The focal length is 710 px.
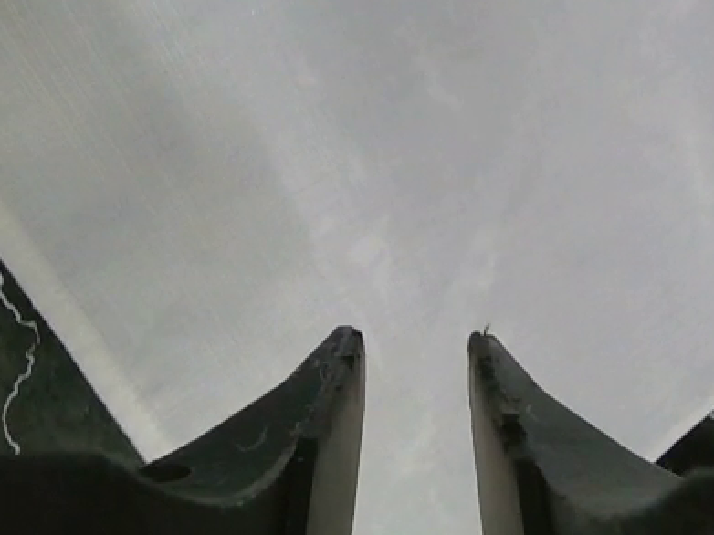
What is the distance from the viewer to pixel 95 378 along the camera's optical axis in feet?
0.701

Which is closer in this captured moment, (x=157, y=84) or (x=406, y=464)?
(x=157, y=84)

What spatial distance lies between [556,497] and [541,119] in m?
0.206

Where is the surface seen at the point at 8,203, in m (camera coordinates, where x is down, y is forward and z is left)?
(-0.017, 0.195, 0.091)

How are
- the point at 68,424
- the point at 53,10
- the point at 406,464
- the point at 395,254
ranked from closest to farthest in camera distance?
the point at 53,10
the point at 68,424
the point at 395,254
the point at 406,464

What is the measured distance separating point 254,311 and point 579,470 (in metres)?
0.160

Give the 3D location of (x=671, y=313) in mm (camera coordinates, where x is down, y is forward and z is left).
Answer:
(20, 296, -136)

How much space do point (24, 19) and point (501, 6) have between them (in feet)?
0.468

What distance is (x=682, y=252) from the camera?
0.955 ft

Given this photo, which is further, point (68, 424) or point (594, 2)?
point (594, 2)

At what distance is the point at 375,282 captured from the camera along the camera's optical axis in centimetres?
24.0

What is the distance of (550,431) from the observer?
0.091 m

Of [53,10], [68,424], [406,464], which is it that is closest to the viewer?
[53,10]

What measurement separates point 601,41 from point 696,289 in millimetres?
120

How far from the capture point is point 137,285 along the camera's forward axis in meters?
0.212

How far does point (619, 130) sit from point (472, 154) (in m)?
0.066

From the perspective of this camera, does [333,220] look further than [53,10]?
Yes

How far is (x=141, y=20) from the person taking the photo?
0.197 m

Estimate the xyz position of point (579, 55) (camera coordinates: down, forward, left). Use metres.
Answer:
(-0.077, 0.250, -0.081)

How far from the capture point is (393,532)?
26.6cm

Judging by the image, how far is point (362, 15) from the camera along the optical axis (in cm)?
21.8

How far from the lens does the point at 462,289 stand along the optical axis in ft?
0.832

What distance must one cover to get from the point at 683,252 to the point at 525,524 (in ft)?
0.848
